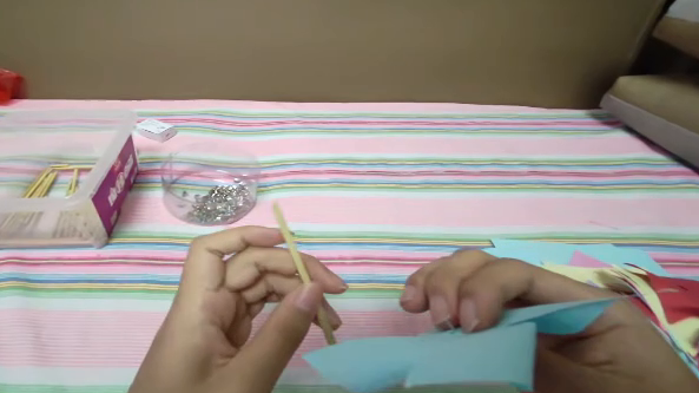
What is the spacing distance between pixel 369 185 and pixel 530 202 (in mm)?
196

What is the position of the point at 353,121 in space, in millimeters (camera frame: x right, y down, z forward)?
(9, -170, 648)

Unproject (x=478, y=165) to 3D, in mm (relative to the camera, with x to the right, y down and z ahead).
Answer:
(181, -66, 604)

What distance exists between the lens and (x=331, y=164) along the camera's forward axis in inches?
21.64

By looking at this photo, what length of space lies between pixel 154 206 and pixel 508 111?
26.15 inches

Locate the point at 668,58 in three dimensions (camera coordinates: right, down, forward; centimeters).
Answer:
(58.7, -35.2, 81.0)

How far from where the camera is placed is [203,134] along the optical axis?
557 mm

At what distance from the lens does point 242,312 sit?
0.698ft

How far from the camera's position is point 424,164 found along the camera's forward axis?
58.5cm

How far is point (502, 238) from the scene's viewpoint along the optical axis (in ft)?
1.631

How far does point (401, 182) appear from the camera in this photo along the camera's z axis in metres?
0.542

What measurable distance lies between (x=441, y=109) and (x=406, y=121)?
0.093 meters

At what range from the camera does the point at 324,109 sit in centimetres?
65.9

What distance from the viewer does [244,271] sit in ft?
0.658

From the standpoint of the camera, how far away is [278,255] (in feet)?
0.673
